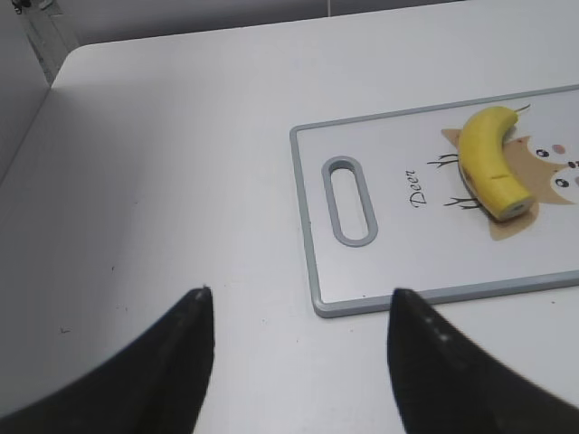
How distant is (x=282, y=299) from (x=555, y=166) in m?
0.284

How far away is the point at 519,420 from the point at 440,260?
12.61 inches

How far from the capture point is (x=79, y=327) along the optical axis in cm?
36.1

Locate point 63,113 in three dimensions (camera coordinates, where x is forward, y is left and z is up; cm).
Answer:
(53.7, 27.4, 10.8)

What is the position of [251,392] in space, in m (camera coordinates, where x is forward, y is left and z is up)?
(0.320, 0.030, -0.136)

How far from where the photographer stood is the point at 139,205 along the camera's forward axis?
0.438 m

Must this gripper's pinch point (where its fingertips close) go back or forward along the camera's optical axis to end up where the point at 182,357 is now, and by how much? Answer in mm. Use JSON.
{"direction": "back", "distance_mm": 27}

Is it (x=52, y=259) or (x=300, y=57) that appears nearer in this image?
(x=52, y=259)

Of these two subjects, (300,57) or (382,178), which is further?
(300,57)

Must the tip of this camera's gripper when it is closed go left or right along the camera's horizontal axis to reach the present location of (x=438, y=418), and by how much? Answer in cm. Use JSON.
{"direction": "right", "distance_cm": 2.5}

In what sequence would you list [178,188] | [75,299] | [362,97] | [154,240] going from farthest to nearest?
[362,97]
[178,188]
[154,240]
[75,299]

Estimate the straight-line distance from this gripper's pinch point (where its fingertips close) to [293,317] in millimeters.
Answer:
240

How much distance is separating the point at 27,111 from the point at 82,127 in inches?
2.69

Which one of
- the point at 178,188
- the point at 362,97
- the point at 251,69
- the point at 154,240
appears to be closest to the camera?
the point at 154,240

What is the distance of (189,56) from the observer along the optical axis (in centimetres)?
59.4

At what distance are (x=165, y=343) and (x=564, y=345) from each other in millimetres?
335

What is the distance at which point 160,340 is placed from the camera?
8.9 centimetres

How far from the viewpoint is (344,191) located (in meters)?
0.428

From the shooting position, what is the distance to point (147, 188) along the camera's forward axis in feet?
1.481

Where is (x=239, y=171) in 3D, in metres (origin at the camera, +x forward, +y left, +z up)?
(0.458, 0.055, 0.033)

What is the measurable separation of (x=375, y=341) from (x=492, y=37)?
43.8 cm

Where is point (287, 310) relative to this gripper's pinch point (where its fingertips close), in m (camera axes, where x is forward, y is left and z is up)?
(0.237, 0.006, -0.054)

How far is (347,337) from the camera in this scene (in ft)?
1.115

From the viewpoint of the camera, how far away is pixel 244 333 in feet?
1.142

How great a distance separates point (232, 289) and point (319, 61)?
0.331 metres

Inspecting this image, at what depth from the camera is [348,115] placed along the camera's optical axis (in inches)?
19.64
